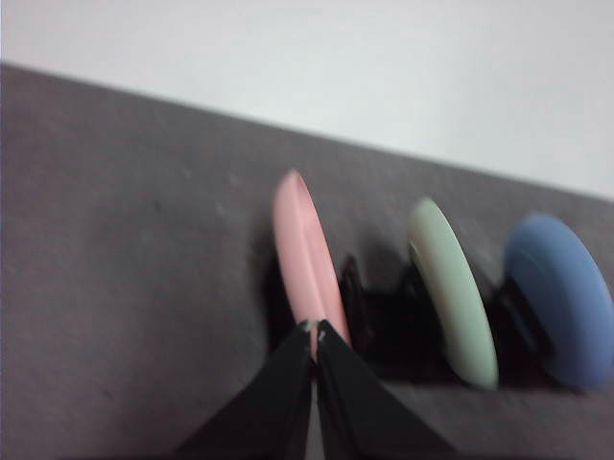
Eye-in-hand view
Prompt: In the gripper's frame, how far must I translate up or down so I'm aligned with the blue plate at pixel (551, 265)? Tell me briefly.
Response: The gripper should go 110mm down.

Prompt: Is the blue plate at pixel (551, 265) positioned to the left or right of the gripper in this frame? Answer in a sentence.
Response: To line up with the blue plate at pixel (551, 265), the gripper must shift right.

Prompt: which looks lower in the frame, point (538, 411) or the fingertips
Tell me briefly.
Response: In the frame, point (538, 411) appears lower than the fingertips.

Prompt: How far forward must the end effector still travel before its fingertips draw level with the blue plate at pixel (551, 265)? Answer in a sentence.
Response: The fingertips would draw level with the blue plate at pixel (551, 265) after a forward move of 281mm.

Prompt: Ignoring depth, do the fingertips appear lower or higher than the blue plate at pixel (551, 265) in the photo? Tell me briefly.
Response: The fingertips are lower in the photo.

